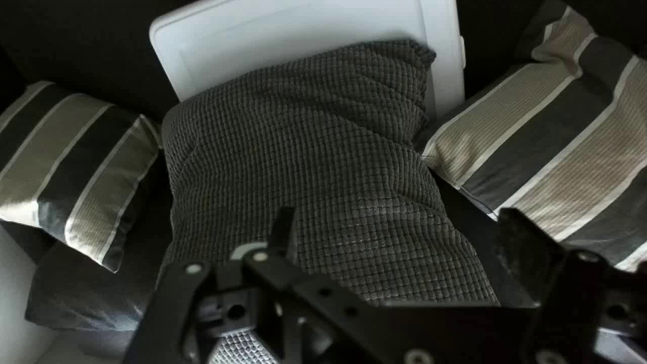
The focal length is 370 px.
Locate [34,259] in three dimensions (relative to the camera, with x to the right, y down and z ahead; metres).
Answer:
(-0.830, 0.216, 1.060)

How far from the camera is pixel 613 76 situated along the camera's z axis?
2.267 feet

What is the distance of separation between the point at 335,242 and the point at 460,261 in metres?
0.20

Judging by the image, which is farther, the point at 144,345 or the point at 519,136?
the point at 519,136

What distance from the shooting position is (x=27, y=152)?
83.7cm

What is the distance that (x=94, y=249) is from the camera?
2.637ft

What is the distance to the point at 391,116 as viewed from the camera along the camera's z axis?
2.061 ft

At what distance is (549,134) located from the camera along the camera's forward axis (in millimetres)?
687

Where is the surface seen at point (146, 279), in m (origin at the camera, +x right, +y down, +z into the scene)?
(-0.405, 0.218, 0.840)

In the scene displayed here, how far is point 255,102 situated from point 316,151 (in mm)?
166

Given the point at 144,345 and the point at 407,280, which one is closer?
the point at 144,345

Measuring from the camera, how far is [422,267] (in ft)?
1.83

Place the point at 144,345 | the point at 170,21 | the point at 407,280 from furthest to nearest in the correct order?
the point at 170,21 → the point at 407,280 → the point at 144,345

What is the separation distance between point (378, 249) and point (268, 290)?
1.537ft

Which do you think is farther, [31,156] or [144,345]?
[31,156]

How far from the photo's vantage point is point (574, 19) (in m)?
0.73

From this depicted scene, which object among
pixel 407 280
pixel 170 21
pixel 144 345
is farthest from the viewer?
pixel 170 21

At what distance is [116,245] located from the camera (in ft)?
2.74

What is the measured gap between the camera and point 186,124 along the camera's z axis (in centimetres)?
72.6

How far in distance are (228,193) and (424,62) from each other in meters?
0.44

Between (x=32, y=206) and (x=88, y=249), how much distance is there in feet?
0.46

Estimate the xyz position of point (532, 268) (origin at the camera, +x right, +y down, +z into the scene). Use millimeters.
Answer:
(75, 31, 134)

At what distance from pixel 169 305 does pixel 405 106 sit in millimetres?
613
